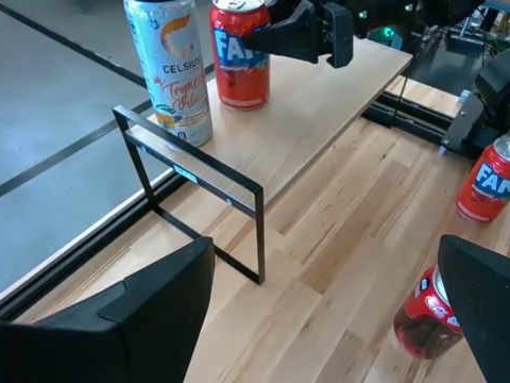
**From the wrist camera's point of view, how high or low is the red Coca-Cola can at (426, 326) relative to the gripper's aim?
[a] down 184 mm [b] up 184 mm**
[a]

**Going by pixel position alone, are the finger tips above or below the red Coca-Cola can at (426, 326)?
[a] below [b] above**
[b]

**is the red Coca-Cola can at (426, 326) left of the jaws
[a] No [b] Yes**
[a]

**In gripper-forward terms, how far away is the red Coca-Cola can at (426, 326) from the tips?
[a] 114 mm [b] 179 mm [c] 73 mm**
[b]

